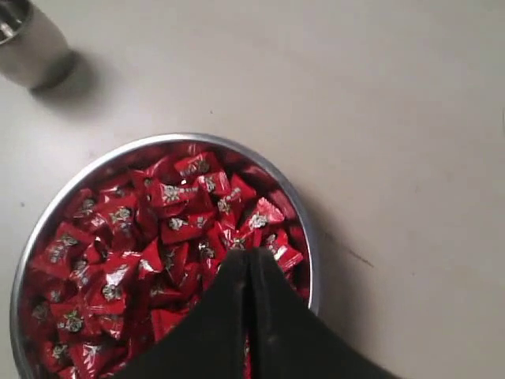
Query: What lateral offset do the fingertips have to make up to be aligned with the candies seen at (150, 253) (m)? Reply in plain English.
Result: The lateral move that lines the hand up with the candies seen at (150, 253) is 0.070m left.
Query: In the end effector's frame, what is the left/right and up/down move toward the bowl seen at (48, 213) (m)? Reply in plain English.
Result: To line the gripper up with the bowl seen at (48, 213) in its own frame, it should move 0.161m left and 0.069m down.
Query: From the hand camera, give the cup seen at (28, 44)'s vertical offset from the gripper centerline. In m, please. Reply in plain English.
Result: To bring the jaws onto the cup seen at (28, 44) vertically in the wrist view, the gripper should travel 0.056m up.
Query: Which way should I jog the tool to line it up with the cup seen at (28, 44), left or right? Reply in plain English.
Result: To line up with the cup seen at (28, 44), the gripper must shift left.
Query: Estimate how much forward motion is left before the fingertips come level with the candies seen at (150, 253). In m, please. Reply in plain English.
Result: The approach-axis offset between the TCP and the candies seen at (150, 253) is 0.140m.
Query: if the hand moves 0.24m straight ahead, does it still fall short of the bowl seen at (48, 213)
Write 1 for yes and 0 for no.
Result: 0
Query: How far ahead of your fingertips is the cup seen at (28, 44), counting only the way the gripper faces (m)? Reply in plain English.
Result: Projected onto the approach axis, the distance from the fingertips to the cup seen at (28, 44) comes to 0.286m.
